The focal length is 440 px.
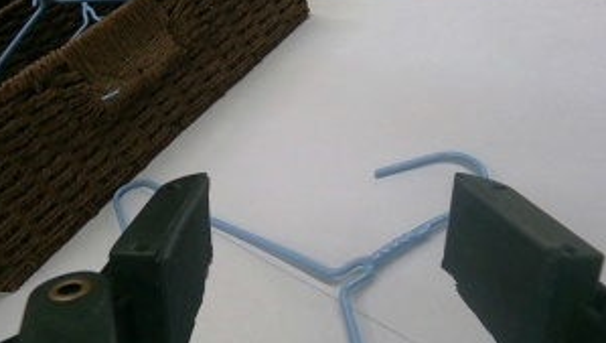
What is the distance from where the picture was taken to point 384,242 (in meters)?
0.229

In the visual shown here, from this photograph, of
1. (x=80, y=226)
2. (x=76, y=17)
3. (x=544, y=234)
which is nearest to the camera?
(x=544, y=234)

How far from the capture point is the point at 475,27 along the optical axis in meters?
0.334

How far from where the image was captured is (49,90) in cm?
29.5

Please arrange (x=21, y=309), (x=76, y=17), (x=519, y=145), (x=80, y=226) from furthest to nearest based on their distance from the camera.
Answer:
(x=76, y=17) → (x=80, y=226) → (x=21, y=309) → (x=519, y=145)

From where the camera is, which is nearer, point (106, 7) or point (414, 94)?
point (414, 94)

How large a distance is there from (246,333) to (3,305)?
0.206 metres

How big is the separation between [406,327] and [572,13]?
0.249m

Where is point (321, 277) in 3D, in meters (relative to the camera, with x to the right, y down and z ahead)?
(0.009, 0.055, 0.228)

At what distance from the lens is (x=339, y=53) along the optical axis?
380mm

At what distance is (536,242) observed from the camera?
7.3 centimetres

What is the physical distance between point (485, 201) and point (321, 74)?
29.4 centimetres

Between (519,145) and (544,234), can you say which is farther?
(519,145)

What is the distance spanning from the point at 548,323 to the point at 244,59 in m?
0.371

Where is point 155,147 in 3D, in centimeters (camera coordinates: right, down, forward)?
(-12.4, -2.0, 36.7)

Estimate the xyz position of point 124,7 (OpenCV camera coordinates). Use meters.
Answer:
(-0.130, -0.119, 0.318)

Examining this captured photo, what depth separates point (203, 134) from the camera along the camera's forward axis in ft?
1.208

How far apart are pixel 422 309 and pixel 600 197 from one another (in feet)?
0.316

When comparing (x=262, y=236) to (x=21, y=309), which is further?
(x=21, y=309)

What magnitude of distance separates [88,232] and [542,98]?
32.4cm

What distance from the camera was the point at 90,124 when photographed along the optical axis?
0.324 metres

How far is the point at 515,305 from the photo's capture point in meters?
0.079

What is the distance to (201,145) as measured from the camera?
35.9 centimetres
